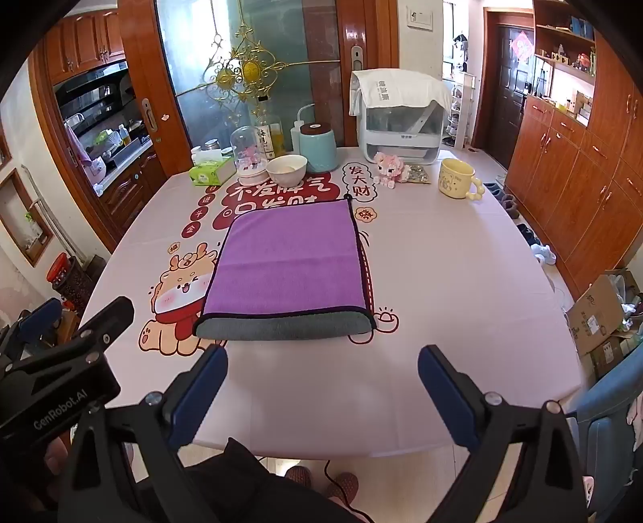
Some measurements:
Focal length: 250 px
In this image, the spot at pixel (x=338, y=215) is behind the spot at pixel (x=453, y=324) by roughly 0.178 m.
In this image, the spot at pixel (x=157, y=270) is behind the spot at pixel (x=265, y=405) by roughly 0.180 m.
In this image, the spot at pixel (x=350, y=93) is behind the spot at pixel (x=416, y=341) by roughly 0.282 m.
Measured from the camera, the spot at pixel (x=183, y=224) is 0.587 m away.
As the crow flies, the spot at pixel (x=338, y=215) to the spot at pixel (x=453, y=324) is 0.330 m.
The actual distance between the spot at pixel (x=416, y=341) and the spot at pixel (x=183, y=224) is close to 0.628 m.
